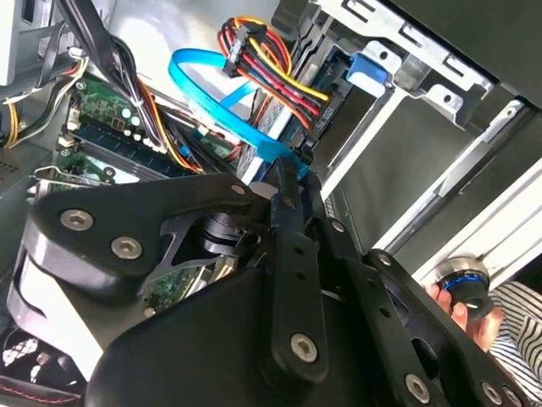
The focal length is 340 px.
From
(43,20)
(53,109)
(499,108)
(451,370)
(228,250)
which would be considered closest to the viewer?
(451,370)

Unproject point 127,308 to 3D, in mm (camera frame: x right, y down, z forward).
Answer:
(-29, 22, 69)

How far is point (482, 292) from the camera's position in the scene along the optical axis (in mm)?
384

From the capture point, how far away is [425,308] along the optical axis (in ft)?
0.332

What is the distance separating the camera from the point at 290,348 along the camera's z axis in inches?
2.42

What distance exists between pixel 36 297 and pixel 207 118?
195 mm

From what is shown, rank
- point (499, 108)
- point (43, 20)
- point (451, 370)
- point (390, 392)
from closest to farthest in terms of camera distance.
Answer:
point (390, 392) < point (451, 370) < point (499, 108) < point (43, 20)

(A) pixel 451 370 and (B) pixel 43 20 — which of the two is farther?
(B) pixel 43 20

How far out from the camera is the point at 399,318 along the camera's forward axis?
0.084 meters

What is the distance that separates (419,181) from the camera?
0.654ft

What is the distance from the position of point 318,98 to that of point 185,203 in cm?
8.6

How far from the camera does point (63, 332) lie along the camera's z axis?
0.224 ft

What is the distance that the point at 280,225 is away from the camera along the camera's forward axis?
0.102 m

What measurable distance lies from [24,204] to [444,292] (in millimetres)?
463

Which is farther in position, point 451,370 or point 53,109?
point 53,109

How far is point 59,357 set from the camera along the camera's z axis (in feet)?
1.025

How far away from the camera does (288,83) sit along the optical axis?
0.148 meters

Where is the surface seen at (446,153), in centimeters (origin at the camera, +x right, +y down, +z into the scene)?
(9.4, -2.6, 17.7)

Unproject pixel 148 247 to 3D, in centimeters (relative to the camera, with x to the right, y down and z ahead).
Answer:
(-2.7, 1.0, 7.4)

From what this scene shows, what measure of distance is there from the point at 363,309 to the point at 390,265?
1.56 inches

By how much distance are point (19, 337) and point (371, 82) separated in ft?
1.214

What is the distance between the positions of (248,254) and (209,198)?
2.2 centimetres
